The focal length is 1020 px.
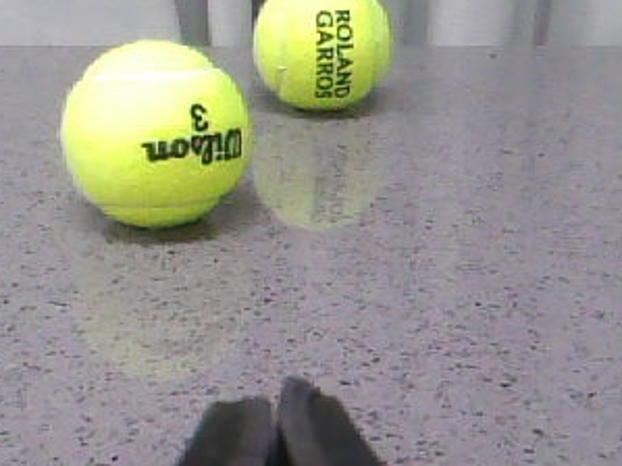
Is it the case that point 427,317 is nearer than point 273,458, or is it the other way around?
point 273,458

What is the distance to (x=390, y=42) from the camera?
50.9cm

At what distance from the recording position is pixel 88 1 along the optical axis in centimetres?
62.9

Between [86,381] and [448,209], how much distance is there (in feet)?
0.578

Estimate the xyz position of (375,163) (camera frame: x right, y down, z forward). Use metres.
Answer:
(0.028, -0.031, 0.452)

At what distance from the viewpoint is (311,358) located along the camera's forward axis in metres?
0.299

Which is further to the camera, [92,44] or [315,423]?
[92,44]

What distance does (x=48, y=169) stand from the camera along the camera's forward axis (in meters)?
0.437

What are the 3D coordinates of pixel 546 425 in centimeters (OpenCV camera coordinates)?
(6.1, 5.0, 27.1)

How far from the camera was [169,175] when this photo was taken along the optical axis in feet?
1.149

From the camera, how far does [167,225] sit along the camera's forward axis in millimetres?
371

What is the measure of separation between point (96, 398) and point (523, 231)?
0.181 metres

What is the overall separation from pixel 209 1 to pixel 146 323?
1.208ft

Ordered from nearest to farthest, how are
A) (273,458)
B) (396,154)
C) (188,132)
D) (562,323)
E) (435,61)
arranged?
(273,458) < (562,323) < (188,132) < (396,154) < (435,61)

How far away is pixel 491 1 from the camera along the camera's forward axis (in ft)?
2.124

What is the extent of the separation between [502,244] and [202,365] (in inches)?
5.29

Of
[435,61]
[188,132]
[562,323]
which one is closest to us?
[562,323]

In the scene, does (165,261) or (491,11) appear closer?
(165,261)

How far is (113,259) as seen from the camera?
358 mm

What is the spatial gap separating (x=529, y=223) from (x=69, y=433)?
0.205 meters

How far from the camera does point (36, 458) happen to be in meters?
0.252

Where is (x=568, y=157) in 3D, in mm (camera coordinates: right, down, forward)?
(116, -34, 464)

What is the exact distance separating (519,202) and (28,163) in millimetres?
211
